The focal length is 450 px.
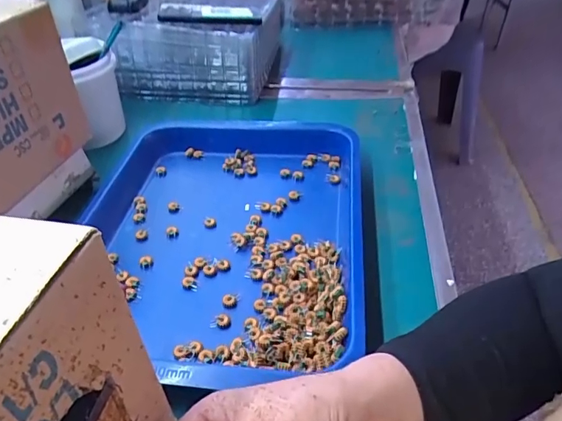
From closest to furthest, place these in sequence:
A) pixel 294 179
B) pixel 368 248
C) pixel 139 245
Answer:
pixel 139 245, pixel 294 179, pixel 368 248

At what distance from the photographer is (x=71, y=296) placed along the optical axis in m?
0.156

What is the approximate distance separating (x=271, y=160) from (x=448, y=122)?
65.42 inches

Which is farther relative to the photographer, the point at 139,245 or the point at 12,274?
the point at 139,245

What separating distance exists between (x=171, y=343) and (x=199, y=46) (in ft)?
1.526

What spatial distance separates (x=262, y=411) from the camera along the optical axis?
8.52 inches

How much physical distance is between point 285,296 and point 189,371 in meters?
0.117

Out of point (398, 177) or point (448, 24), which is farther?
point (448, 24)

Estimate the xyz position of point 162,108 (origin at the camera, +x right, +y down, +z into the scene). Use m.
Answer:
(-0.202, -0.174, 0.768)

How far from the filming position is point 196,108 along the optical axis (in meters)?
0.756

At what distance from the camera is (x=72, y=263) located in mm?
156

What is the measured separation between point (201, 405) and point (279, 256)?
0.792 feet

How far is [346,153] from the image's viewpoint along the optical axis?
58.1 cm

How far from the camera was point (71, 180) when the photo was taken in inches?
21.30

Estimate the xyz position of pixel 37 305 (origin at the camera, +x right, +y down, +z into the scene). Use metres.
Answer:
(-0.077, 0.030, 0.141)

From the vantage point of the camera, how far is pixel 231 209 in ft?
1.740

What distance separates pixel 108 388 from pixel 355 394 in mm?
126

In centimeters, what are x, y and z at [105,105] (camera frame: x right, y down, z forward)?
(-25.6, -15.3, 65.6)

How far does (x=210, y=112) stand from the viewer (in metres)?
0.759

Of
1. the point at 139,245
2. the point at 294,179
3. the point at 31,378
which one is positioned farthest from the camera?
the point at 294,179

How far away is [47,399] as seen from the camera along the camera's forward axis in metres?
0.147

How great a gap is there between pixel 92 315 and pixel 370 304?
0.540 m

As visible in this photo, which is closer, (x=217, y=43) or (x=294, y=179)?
(x=294, y=179)
